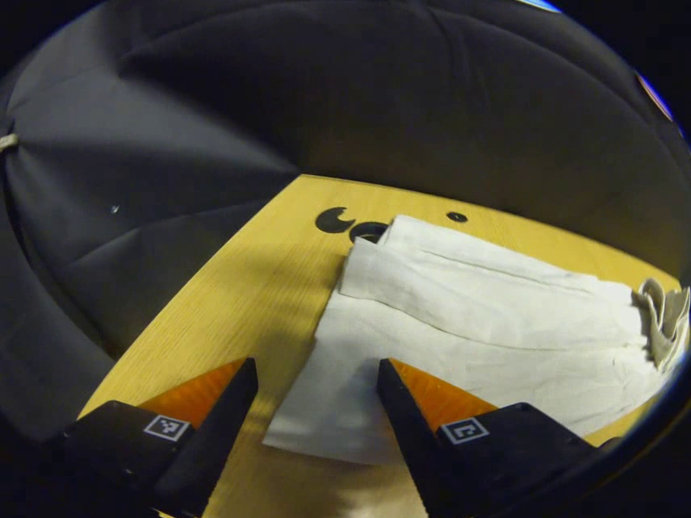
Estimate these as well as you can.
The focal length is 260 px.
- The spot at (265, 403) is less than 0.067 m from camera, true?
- No.
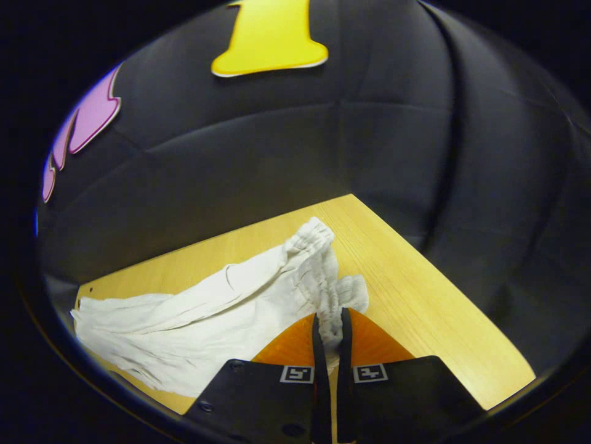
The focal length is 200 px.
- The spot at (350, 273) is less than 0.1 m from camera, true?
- No.
